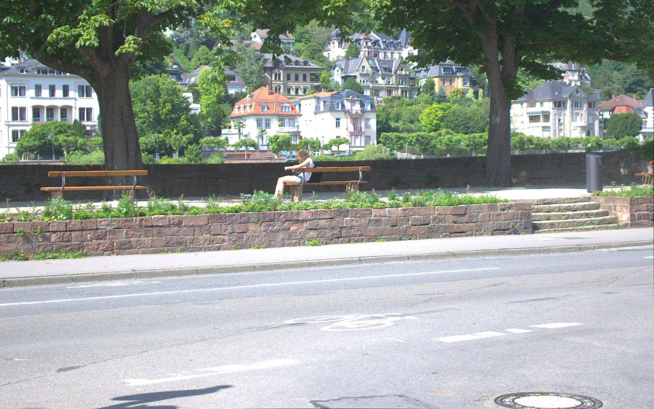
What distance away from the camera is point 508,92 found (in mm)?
34161

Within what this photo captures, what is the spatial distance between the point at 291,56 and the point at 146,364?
62.0 feet

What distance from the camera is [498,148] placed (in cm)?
3443

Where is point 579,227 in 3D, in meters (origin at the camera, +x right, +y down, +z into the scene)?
(5.79, 0.61, 26.48)

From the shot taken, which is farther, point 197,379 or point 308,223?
point 308,223

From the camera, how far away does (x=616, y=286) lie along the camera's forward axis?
47.6ft

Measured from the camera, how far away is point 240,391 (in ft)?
26.8

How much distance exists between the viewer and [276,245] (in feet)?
72.5

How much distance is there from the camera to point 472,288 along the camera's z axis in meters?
14.2

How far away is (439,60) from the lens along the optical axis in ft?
130

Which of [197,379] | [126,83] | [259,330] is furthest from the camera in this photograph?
[126,83]

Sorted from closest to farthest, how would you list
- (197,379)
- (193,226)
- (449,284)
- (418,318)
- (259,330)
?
(197,379) < (259,330) < (418,318) < (449,284) < (193,226)

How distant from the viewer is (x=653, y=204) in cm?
2725

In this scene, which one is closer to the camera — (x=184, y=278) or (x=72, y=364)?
(x=72, y=364)

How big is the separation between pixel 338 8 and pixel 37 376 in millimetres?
19435

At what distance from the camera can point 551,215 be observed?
26517 millimetres

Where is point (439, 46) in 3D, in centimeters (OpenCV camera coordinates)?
(387, -514, 3918)

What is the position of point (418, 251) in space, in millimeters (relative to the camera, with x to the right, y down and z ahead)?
(1697, 913, 21058)

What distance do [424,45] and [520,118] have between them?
5479mm

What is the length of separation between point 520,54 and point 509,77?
2.73ft

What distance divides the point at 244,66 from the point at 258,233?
5337 mm

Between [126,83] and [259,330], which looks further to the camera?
[126,83]

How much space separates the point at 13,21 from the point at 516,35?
1540 centimetres
